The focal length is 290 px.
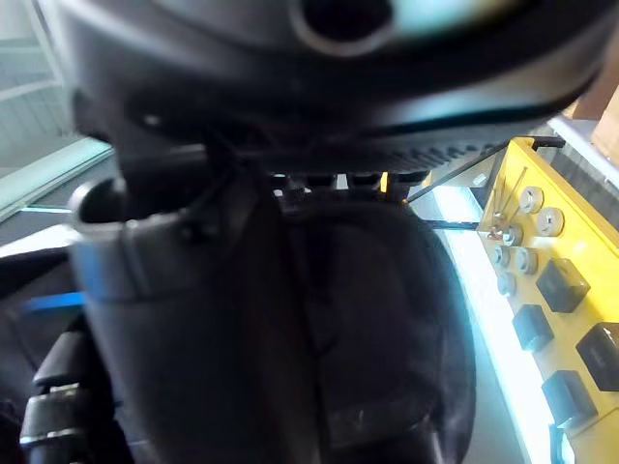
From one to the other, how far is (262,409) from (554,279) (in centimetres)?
92.5

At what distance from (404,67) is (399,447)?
11.1 centimetres

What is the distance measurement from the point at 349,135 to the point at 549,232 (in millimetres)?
977

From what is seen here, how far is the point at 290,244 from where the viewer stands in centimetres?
8.2

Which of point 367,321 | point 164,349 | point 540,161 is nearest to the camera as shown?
point 164,349

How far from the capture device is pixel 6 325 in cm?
12.1

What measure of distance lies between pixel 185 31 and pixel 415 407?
12.0 cm

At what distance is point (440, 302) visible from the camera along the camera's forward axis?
0.301 feet

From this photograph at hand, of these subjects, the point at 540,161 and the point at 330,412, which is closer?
the point at 330,412

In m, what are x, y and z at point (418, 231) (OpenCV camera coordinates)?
(0.032, -0.001, 0.092)

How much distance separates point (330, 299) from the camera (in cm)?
9.3

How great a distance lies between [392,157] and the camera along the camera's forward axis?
0.069m

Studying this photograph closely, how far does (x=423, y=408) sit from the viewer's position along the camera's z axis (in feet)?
0.329

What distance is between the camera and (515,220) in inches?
36.78

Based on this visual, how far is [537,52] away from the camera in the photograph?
4.9cm

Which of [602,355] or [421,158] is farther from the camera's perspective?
[602,355]

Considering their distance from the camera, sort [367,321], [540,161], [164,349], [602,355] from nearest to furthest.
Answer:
[164,349]
[367,321]
[602,355]
[540,161]

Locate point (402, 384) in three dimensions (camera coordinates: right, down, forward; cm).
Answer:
(3.0, 5.2, 10.2)

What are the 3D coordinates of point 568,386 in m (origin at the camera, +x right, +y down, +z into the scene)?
(0.599, 0.355, 0.681)

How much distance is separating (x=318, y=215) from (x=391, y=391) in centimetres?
6.7

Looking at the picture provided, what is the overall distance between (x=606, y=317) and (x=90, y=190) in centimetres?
91.7

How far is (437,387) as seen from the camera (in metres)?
0.100

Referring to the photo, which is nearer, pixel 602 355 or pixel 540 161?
pixel 602 355
